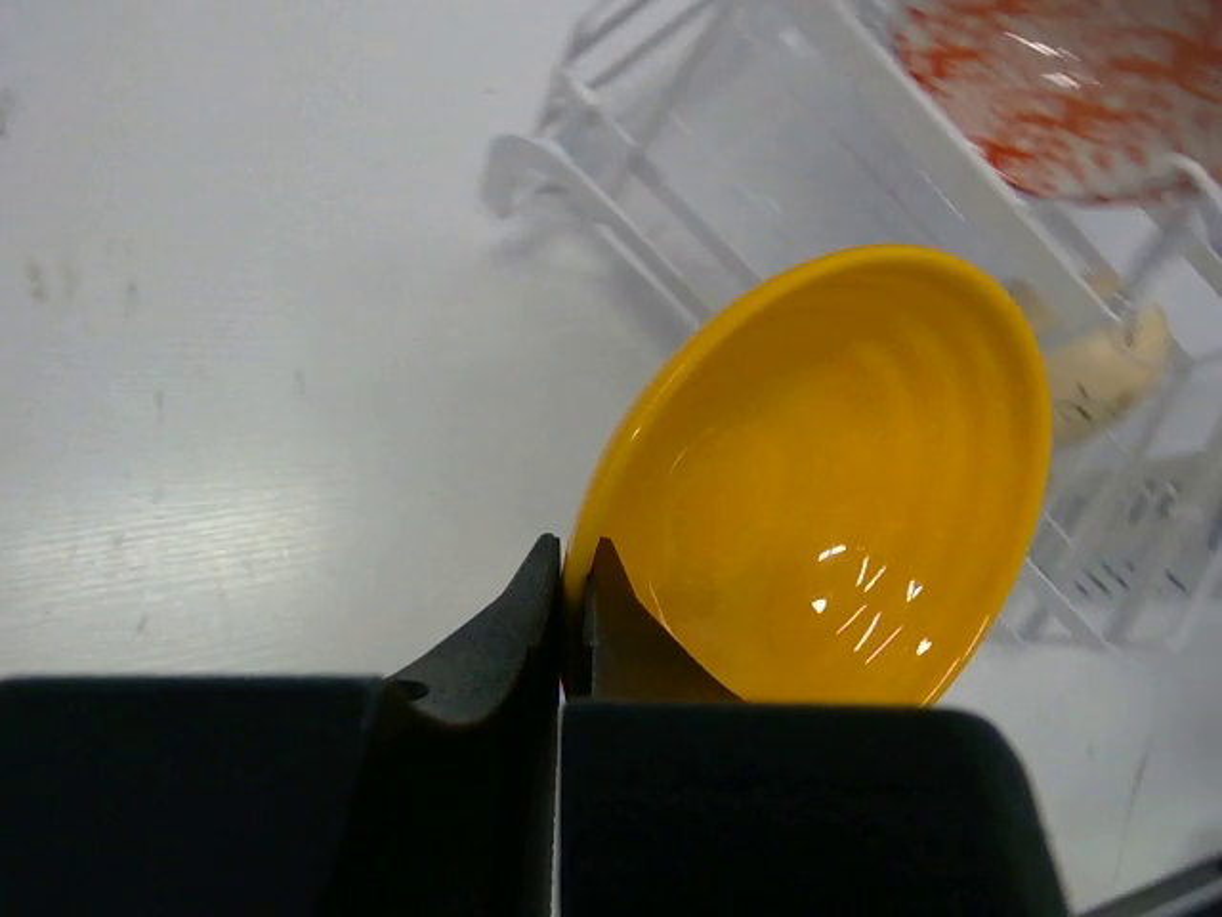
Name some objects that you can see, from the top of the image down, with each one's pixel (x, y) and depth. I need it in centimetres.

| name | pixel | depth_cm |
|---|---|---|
| red and white bowl | [1075, 100] | 22.3 |
| white dish rack | [720, 148] | 47.9 |

